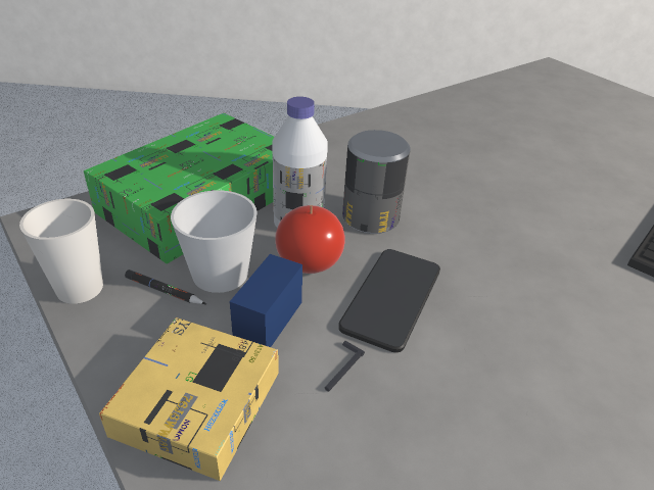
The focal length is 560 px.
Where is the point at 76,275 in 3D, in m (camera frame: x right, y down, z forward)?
(-0.251, 0.030, 0.558)

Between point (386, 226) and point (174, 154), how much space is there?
0.284 m

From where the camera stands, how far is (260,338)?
0.534m

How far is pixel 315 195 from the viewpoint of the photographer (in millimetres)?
663

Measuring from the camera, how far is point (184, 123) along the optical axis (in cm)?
272.8

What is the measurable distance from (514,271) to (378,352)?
214mm

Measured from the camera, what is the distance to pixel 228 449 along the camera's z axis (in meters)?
0.441

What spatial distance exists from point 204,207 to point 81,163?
2.026 m

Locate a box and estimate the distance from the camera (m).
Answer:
(178, 174), 0.673 m

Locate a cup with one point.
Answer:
[66, 252]

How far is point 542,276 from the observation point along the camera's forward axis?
25.70 inches

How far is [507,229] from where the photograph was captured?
2.370 feet

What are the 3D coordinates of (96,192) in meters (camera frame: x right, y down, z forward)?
(-0.279, -0.064, 0.674)

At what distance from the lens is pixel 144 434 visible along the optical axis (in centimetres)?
43.8

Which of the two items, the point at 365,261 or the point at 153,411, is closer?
the point at 153,411

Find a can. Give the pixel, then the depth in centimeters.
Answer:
(375,181), 64.8 centimeters

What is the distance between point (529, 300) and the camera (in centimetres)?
62.0

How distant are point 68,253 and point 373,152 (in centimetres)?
33.9
